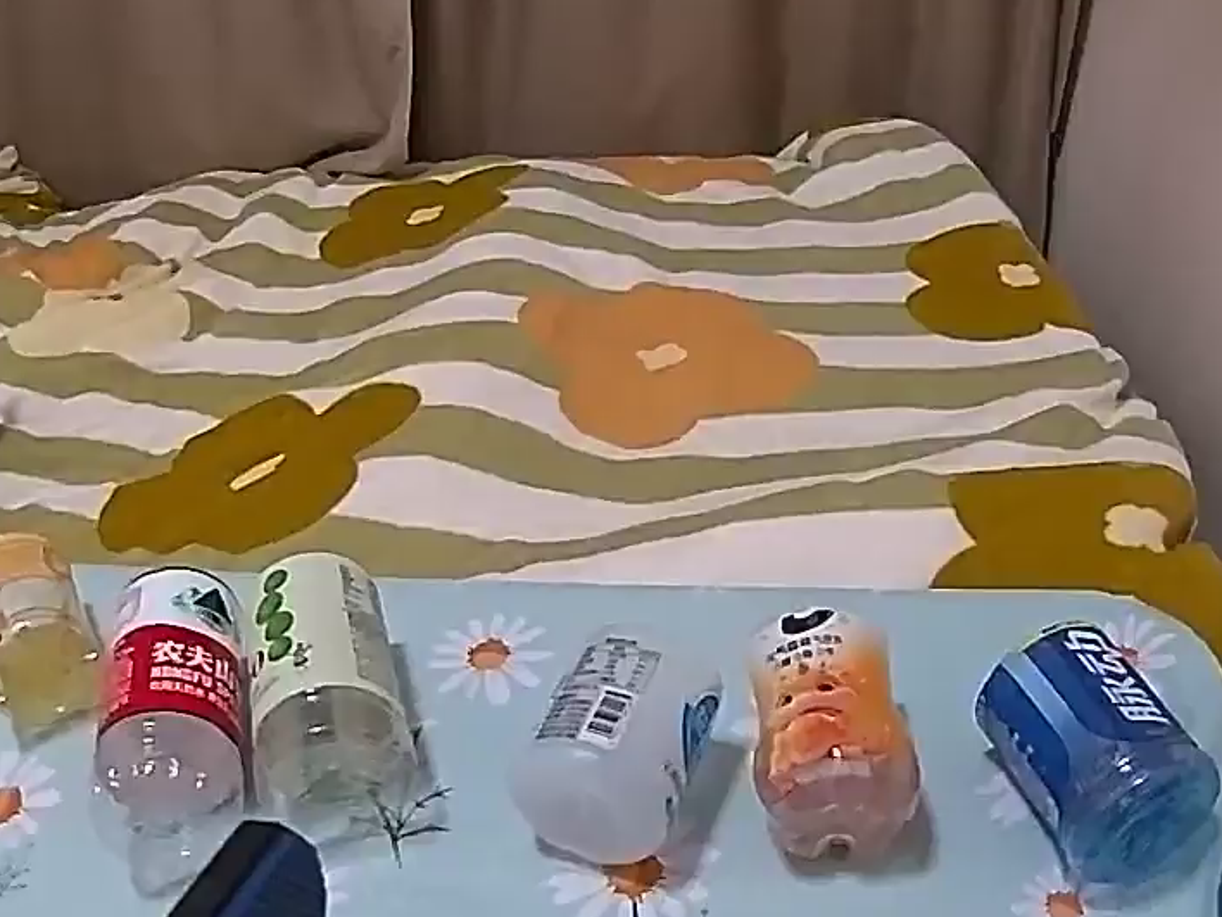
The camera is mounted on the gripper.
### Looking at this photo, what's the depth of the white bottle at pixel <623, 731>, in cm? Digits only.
36.4

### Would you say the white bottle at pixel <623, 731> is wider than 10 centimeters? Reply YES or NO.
NO

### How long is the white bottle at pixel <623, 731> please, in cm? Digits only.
8.7

